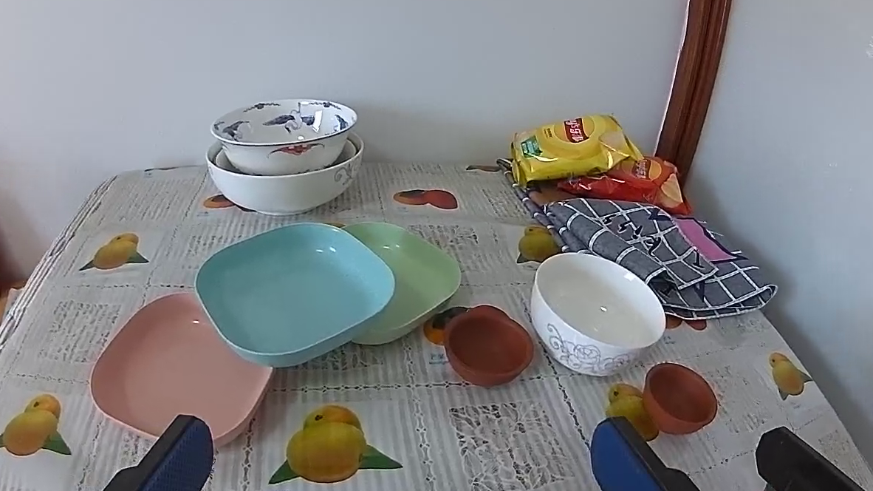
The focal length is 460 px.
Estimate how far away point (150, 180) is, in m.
0.579
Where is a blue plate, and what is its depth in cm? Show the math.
Location: (285, 294)
Endpoints: (216, 329), (373, 253)
Span in pixels = √((373 - 216)² + (329 - 253)²) = 174 px
Physical span ≈ 14.0 cm
Distance = focal length × physical span / span in pixels = 460 × 14.0 / 174 = 37.0 cm
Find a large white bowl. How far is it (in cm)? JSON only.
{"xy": [593, 314], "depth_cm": 39.9}
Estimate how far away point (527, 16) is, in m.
0.578
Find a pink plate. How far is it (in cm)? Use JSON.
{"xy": [166, 364], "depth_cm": 32.8}
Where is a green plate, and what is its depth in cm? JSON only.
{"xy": [425, 271], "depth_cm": 44.7}
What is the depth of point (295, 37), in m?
0.548
